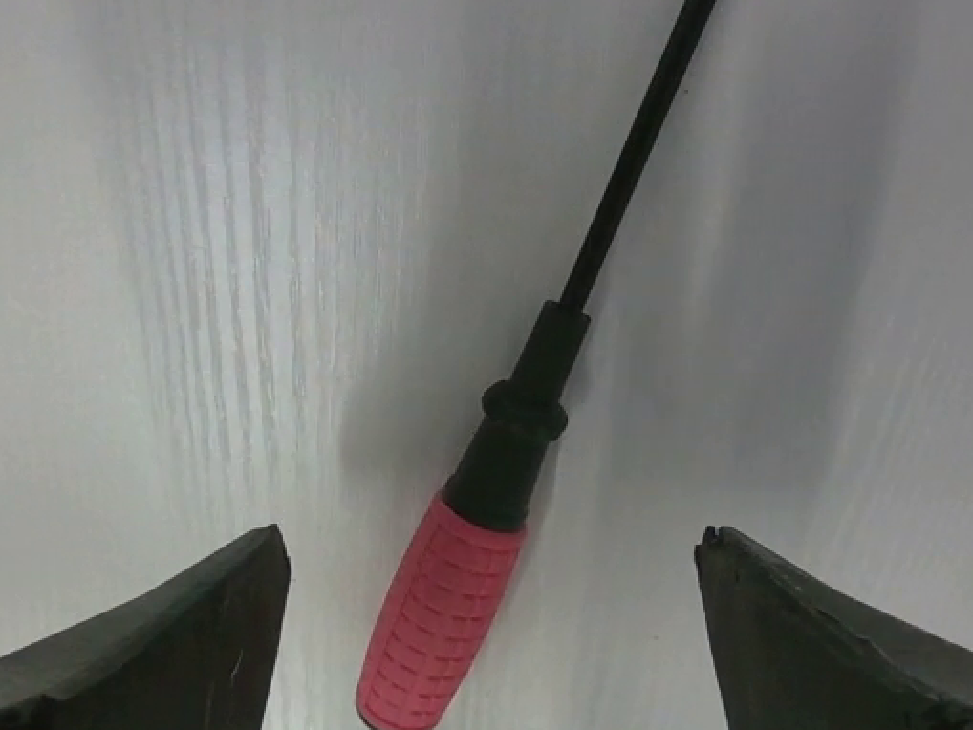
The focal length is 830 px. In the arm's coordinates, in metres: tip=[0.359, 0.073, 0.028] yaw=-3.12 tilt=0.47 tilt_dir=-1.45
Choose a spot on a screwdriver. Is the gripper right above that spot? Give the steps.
Screwdriver: pixel (455, 564)
Spot straight below the gripper: (493, 532)
Offset right in the picture ≈ -0.007 m
Offset up in the picture ≈ -0.006 m
Picture right, in the arm's axes = (cos(yaw), sin(yaw)) = (cos(-3.12), sin(-3.12)) = (-1.000, -0.022)
Picture up, in the arm's axes = (-sin(yaw), cos(yaw)) = (0.022, -1.000)
Move = offset right × picture right + offset up × picture up = -0.007 × (-1.000, -0.022) + (-0.006) × (0.022, -1.000) = (0.007, 0.006) m
Goal = tip + move = (0.359, 0.073) + (0.007, 0.006) = (0.366, 0.079) m
Length of the move = √(0.007² + 0.006²) = 0.009 m
Lined up (within 0.02 m)? 0.009 < 0.02, so yes
